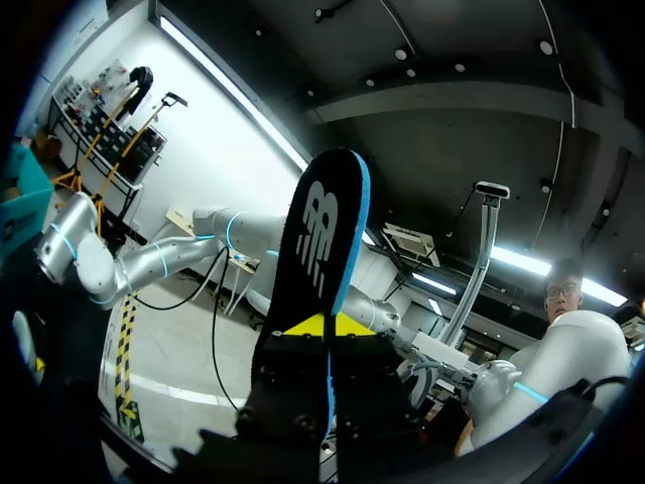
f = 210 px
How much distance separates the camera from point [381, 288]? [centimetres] 490.0 cm
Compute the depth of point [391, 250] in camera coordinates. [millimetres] 4439 mm
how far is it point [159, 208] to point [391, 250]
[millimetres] 4345 mm
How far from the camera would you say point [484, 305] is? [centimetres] 389.2 cm
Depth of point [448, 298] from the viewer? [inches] 182.2 in
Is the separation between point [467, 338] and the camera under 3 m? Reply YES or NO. NO
